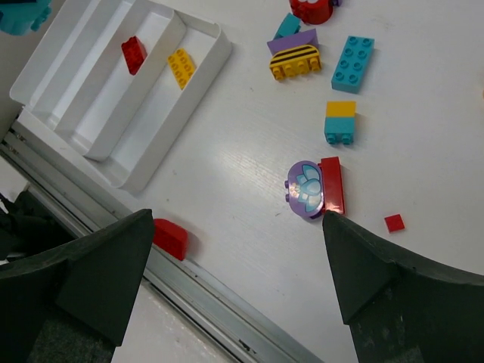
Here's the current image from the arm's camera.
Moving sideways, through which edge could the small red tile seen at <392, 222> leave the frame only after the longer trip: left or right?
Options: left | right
left
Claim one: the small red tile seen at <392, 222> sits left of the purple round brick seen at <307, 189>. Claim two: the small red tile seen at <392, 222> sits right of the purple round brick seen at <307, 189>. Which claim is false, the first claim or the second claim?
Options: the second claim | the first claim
the first claim
